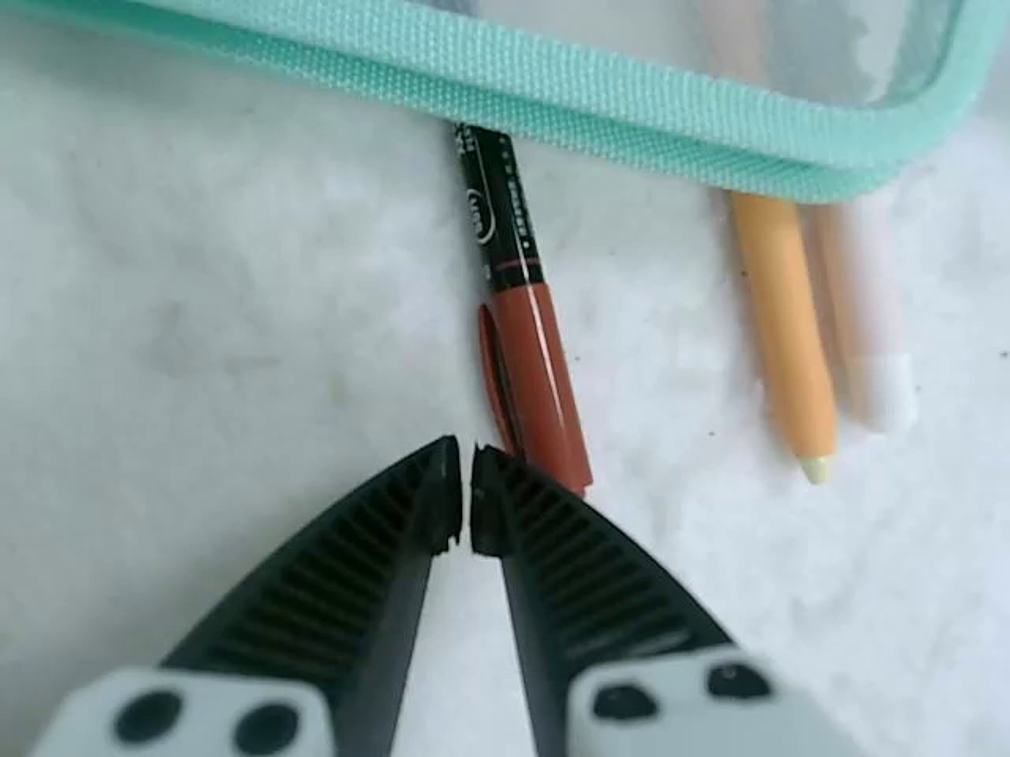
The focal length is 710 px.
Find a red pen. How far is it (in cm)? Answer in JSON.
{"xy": [534, 355], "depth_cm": 16.1}
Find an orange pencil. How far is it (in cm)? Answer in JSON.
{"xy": [783, 339], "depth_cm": 17.6}
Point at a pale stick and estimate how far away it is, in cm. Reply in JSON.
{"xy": [865, 339], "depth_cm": 18.2}
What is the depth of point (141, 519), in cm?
15.2
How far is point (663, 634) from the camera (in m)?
0.091
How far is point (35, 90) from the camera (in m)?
0.154
